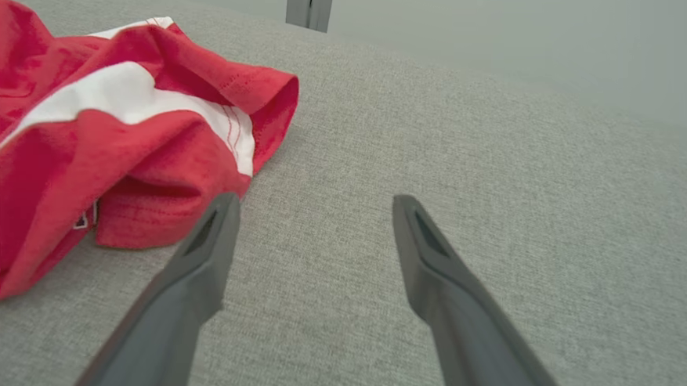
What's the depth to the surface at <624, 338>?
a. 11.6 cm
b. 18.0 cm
b. 18.0 cm
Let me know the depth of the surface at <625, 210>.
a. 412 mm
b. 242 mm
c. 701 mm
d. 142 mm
b. 242 mm
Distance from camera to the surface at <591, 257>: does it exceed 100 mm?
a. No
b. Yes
b. Yes
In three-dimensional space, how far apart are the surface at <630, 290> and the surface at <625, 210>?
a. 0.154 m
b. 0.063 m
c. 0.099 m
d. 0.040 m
b. 0.063 m
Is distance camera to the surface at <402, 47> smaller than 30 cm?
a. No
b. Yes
a. No
